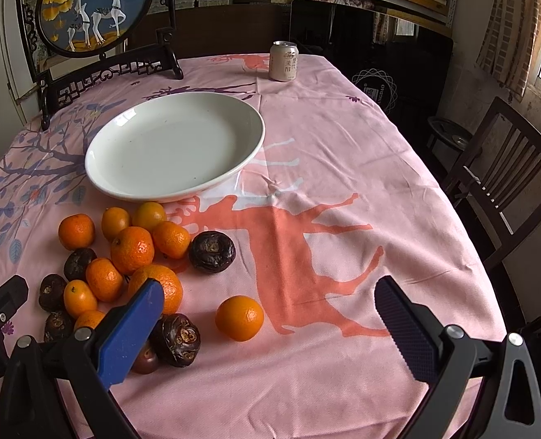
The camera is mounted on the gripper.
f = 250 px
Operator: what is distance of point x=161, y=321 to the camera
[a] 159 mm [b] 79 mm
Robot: a
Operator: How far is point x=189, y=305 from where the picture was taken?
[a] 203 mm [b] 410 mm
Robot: a
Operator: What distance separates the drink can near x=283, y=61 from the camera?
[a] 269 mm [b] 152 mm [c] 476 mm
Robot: c
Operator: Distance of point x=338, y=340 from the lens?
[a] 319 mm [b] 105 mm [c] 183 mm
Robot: c
